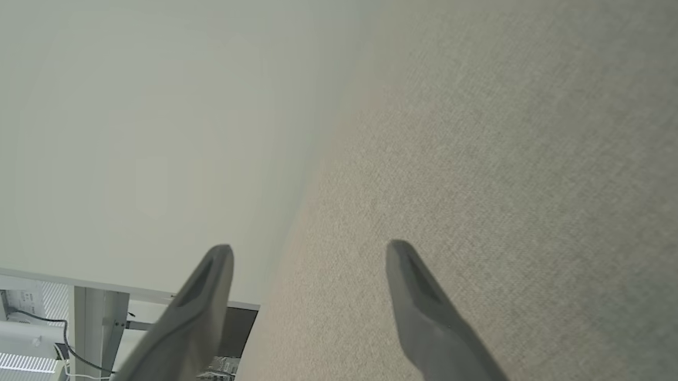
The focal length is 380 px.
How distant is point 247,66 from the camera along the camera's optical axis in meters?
0.676

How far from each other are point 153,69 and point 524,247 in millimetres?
675

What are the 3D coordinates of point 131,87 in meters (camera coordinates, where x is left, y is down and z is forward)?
(0.366, -0.182, 0.654)

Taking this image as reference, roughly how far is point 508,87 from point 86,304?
116.1cm

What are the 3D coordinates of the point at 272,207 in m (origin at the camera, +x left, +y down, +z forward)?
(0.151, 0.039, 0.849)

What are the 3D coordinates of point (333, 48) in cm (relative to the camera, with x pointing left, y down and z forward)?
(1.2, -24.7, 69.0)

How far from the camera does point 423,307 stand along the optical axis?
8.2 centimetres

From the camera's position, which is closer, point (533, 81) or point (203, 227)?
point (533, 81)

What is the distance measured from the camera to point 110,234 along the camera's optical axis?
80.4 cm

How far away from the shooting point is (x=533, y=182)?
6.03 inches

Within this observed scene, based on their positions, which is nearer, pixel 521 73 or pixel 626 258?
pixel 626 258

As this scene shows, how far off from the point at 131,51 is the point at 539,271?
2.272ft

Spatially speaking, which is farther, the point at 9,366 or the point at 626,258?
the point at 9,366

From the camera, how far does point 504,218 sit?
16.1 centimetres

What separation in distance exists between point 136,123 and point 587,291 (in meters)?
0.741

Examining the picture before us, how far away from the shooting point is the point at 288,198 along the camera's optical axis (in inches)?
33.21

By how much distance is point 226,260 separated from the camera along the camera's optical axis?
0.309 feet

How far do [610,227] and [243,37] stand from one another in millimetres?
641

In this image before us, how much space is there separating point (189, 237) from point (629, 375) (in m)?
0.857

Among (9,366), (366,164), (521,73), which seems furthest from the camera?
(9,366)

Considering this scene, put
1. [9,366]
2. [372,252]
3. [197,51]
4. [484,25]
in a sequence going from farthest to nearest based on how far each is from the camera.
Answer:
[9,366], [197,51], [372,252], [484,25]

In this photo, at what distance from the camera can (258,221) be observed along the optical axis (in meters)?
0.863

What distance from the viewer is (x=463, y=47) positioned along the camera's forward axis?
218mm
